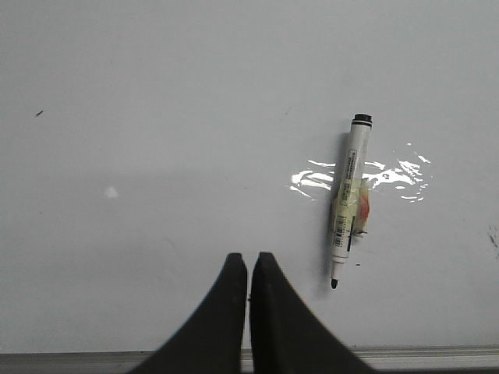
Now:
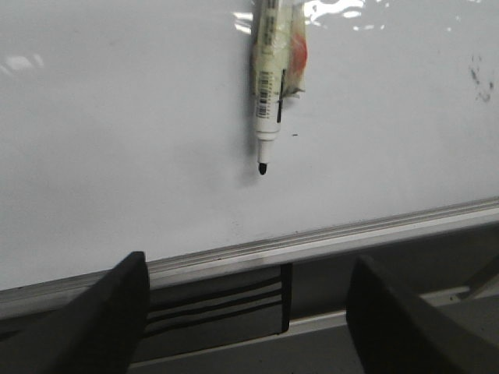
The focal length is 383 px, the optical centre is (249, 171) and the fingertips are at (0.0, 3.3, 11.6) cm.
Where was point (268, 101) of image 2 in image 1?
[342, 235]
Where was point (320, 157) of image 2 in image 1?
[377, 285]
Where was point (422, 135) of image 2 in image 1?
[454, 281]
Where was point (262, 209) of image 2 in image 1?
[330, 320]
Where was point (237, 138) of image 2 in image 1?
[316, 260]
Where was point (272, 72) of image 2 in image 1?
[346, 216]
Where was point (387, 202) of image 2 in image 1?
[429, 332]
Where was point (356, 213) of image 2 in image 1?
[404, 338]
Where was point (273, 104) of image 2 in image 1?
[345, 237]
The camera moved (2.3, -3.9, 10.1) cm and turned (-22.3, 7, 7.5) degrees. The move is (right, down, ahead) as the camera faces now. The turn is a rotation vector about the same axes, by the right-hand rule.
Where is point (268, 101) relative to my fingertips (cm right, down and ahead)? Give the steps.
Same point in image 1: (342, 235)
Lens distortion: small
With the camera's turn undone = (342, 235) rotated by (22.3, -7, -7.5) degrees = (292, 75)
Shift in y = 75 − 101 = -26 px
Pixels from centre = 75 − 171 = -96 px
Depth = (focal length × move down − pixels from centre × move ahead) ÷ shift = (383 × (-3.9) − (-96) × 10.1) ÷ (-26) = (-1493.7 − (-969.6)) ÷ (-26) = -524.1 ÷ (-26) = 20.2 cm
Right of the camera = (x − centre x) × depth ÷ focal length = (268 − 249) × 20.2 ÷ 383 = 1.0 cm
Down from the camera = (y − centre y) × depth ÷ focal length = (101 − 171) × 20.2 ÷ 383 = -3.7 cm
From the fingertips = (right, down, depth) − fingertips = (1.0, -3.7, 20.2) − (0.0, 3.3, 11.6) = (1.0, -7.0, 8.6) cm
Would closing now pinch that exact spot? no
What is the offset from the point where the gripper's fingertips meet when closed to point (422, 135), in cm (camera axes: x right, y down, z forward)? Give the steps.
Same point in image 1: (454, 281)
Lens distortion: small, but the shift is too small to rely on once the turn is undone
Depth ≈ 23.8 cm
Right of the camera ≈ 10.6 cm
Down from the camera ≈ -2.2 cm
From the fingertips = (right, down, depth) − fingertips = (10.6, -2.2, 23.8) − (0.0, 3.3, 11.6) = (10.6, -5.5, 12.2) cm
Would closing now pinch that exact spot? no
